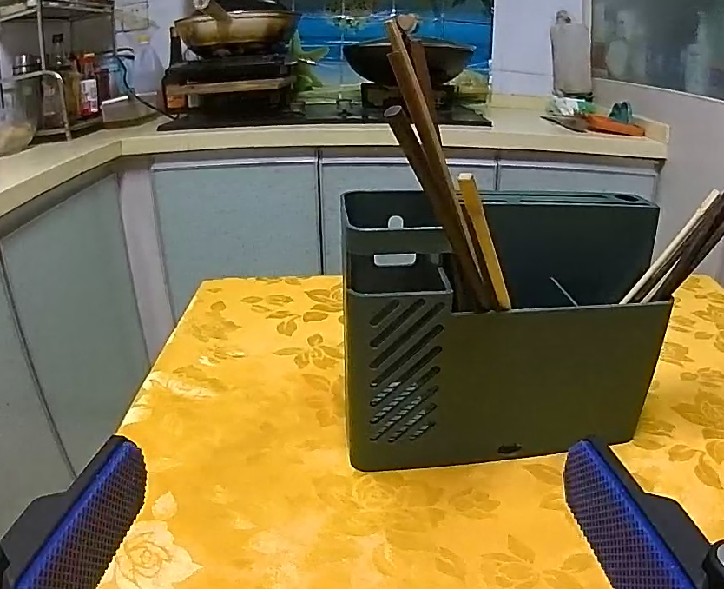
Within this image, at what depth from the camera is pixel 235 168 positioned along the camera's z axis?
1068mm

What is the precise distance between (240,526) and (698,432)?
342 mm

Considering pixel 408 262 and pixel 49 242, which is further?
pixel 49 242

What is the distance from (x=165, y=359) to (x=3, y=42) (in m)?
1.17

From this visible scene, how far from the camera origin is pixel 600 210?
0.32 meters

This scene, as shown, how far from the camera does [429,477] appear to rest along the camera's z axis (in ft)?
1.09

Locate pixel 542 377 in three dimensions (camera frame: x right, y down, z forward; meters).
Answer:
(0.111, 0.051, 0.315)

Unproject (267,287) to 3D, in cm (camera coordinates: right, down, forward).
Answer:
(-10.6, -0.7, 59.8)

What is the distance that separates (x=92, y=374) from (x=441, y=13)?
4.377 feet

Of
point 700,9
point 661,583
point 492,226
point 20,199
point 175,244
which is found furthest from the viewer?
point 175,244

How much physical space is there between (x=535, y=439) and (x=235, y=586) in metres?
0.21

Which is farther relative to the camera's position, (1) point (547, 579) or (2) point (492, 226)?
(2) point (492, 226)

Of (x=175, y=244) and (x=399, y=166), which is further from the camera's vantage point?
(x=175, y=244)

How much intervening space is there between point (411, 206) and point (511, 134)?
791mm

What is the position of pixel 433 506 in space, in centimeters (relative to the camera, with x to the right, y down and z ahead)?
(4.4, 13.0, 30.9)

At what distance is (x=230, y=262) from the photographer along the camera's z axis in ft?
3.82

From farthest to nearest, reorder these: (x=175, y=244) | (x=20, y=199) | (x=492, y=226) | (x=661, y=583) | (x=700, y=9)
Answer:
(x=175, y=244), (x=700, y=9), (x=20, y=199), (x=492, y=226), (x=661, y=583)

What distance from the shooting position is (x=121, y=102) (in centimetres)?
124.3

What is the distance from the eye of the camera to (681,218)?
969 mm

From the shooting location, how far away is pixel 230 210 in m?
1.11

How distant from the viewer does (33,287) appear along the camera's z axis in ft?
2.53

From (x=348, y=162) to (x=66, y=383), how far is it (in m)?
0.70

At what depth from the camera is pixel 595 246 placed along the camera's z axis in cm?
32.8
